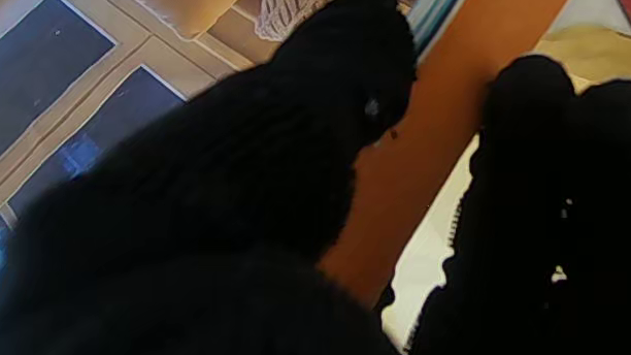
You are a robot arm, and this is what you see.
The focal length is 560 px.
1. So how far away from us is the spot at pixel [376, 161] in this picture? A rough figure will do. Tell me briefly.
Roughly 11 centimetres.
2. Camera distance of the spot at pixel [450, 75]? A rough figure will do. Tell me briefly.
About 11 centimetres.
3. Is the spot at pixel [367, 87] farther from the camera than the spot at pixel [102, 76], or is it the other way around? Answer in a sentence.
The spot at pixel [102, 76] is the more distant one.
